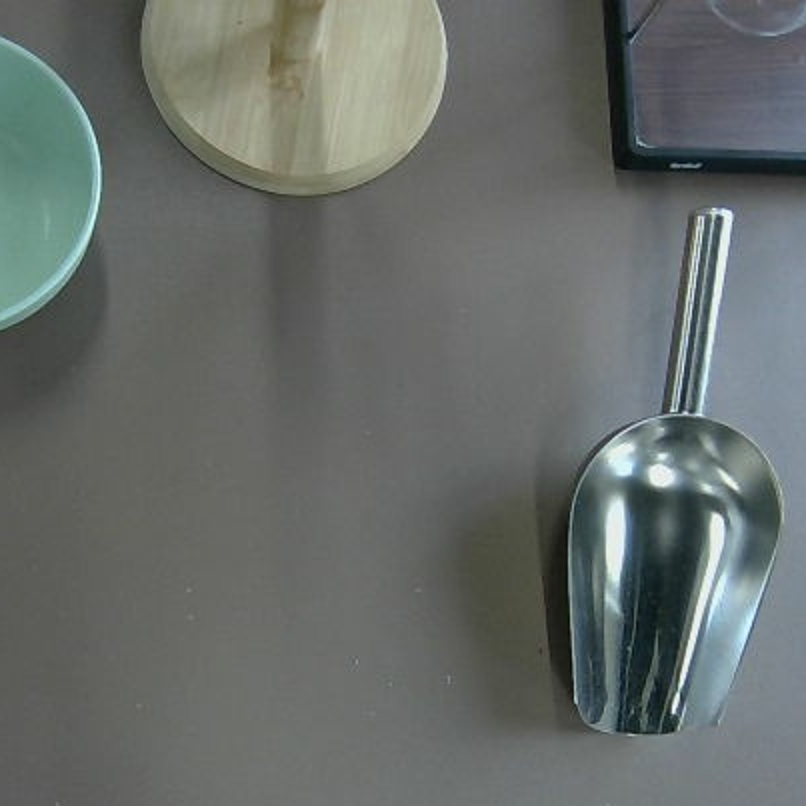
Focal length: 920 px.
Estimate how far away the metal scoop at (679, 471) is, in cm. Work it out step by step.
Actual size ≈ 8.4 cm
Opposite edges: (583, 471), (773, 471)
Apparent size = 773 - 583 = 190 px
Depth = focal length × actual size / apparent size = 920 × 8.4 / 190 = 40.7 cm
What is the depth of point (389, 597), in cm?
42.8
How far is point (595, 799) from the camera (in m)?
0.425
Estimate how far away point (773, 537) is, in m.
0.411
